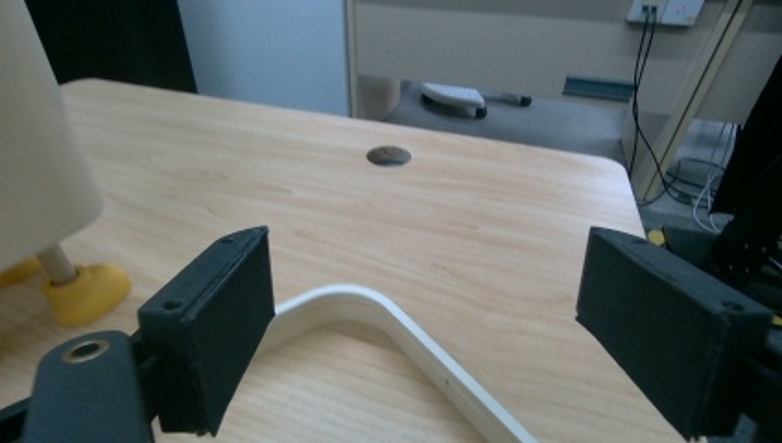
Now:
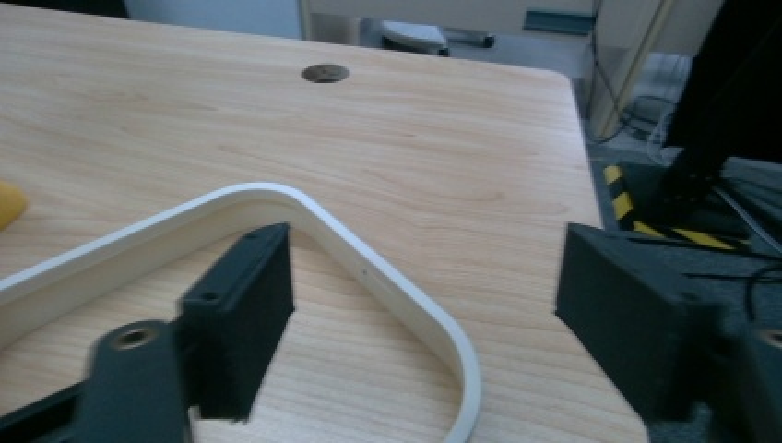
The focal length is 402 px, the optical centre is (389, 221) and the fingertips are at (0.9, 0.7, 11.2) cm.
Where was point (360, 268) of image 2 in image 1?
[443, 378]
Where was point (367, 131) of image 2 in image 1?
[433, 221]
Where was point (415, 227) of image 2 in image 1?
[487, 330]
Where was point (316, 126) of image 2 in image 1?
[384, 213]
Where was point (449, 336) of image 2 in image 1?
out of view
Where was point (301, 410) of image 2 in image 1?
out of view
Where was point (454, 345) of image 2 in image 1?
out of view
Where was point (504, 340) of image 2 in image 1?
out of view
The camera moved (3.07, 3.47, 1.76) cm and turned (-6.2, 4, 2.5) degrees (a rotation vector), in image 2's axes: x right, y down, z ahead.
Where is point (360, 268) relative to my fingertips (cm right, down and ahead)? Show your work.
Same point in image 1: (443, 378)
Lens distortion: small
Without the rotation = (443, 378) rotated by (6.2, -4, -2.5) degrees = (419, 327)
Disparity in x = 419 - 360 = 59 px
Pixels from centre = 419 - 389 = 30 px
Depth = (focal length · move right - pixels from centre · move ahead) / disparity = (402 · 3.07 - 30 · 1.76) / 59 = (1234.14 - 52.8) / 59 = 1181.34 / 59 = 20.0 cm
Right of the camera = (x - centre x) · depth / focal length = (360 - 389) · 20.0 / 402 = -1.4 cm
Down from the camera = (y - centre y) · depth / focal length = (268 - 221) · 20.0 / 402 = 2.3 cm
From the fingertips = (right, down, depth) - fingertips = (-1.4, 2.3, 20.0) - (0.9, 0.7, 11.2) = (-2.3, 1.6, 8.8) cm
Would the fingertips close on that exact spot? no
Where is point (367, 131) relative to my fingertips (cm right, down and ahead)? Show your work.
Same point in image 1: (433, 221)
Lens distortion: small
Without the rotation = (433, 221) rotated by (6.2, -4, -2.5) degrees = (404, 176)
Disparity in y = 176 - 131 = 45 px
Pixels from centre = 176 - 221 = -45 px
Depth = (focal length · move down - pixels from centre · move ahead) / disparity = (402 · 3.47 - (-45) · 1.76) / 45 = (1394.94 - (-79.2)) / 45 = 1474.14 / 45 = 32.8 cm
Right of the camera = (x - centre x) · depth / focal length = (367 - 389) · 32.8 / 402 = -1.8 cm
Down from the camera = (y - centre y) · depth / focal length = (131 - 221) · 32.8 / 402 = -7.3 cm
From the fingertips = (right, down, depth) - fingertips = (-1.8, -7.3, 32.8) - (0.9, 0.7, 11.2) = (-2.7, -8.0, 21.6) cm
Would the fingertips close on that exact spot? no
